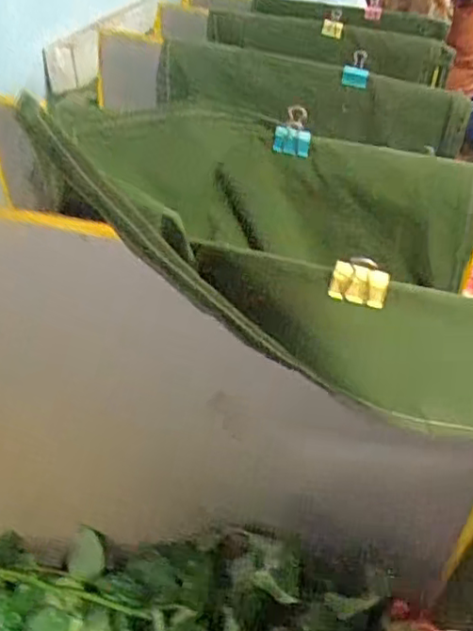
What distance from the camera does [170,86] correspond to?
90.0 centimetres

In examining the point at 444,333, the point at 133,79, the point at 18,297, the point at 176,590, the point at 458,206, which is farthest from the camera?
the point at 133,79

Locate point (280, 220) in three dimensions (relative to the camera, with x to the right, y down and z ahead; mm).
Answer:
(43, -93, 633)

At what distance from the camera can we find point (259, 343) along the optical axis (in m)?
0.371

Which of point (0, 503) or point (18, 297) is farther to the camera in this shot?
point (0, 503)

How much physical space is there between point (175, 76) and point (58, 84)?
1134 millimetres

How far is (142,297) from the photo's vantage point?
500 mm

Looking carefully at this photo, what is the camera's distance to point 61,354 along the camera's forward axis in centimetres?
53.9

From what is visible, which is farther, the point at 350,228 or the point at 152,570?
the point at 350,228

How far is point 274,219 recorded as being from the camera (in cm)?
63.3

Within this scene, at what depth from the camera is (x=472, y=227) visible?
0.629 meters

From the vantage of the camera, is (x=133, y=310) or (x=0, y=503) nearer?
(x=133, y=310)

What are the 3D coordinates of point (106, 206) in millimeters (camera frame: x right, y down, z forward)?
(-72, -61, 364)

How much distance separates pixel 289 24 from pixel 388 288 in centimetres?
83.9

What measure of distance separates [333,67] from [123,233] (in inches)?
21.74

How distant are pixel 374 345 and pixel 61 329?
0.850 ft

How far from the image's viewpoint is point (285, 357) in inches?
14.65

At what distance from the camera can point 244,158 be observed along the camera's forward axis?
596mm

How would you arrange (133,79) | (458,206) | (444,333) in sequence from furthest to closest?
(133,79) → (458,206) → (444,333)

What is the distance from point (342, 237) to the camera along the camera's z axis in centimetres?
64.5

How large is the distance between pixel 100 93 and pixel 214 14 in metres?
0.244

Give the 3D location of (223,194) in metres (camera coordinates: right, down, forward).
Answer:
(-0.012, -0.114, 0.610)

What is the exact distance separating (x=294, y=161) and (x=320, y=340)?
251mm
